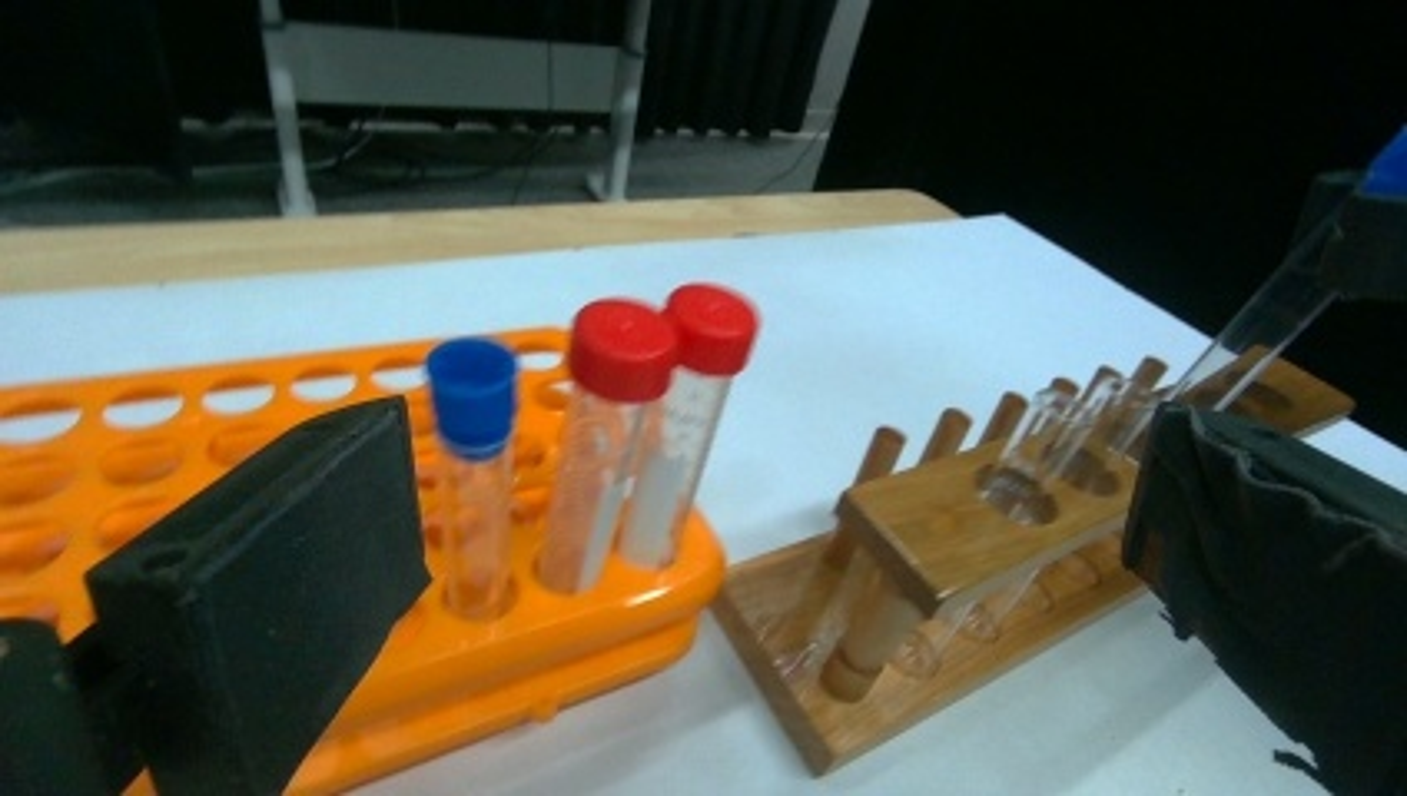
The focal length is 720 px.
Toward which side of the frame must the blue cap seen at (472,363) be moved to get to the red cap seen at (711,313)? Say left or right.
right

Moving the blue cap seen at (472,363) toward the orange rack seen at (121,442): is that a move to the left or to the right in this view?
left

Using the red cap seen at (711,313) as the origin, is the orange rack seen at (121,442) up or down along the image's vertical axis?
down

